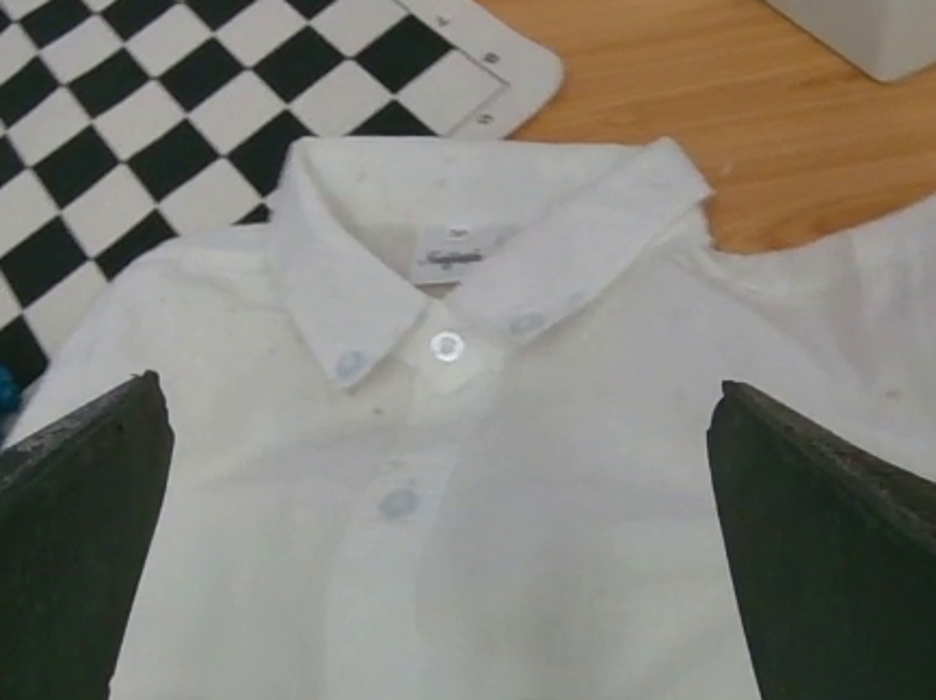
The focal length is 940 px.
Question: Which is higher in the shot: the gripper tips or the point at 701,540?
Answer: The gripper tips

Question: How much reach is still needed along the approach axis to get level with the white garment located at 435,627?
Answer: About 1.4cm

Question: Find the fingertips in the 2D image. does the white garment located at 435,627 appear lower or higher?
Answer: Lower

